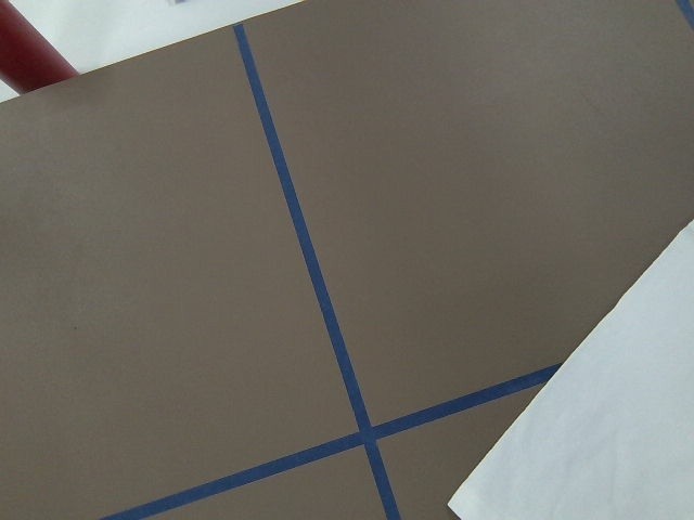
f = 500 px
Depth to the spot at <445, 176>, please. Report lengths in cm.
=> 44.2cm
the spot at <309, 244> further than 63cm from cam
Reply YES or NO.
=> NO
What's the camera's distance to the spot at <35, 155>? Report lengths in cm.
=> 47.0cm
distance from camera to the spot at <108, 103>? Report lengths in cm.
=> 47.8cm
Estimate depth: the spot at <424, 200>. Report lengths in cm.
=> 43.8cm
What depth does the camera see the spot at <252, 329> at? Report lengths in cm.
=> 42.1cm
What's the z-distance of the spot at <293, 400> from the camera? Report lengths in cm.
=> 40.5cm
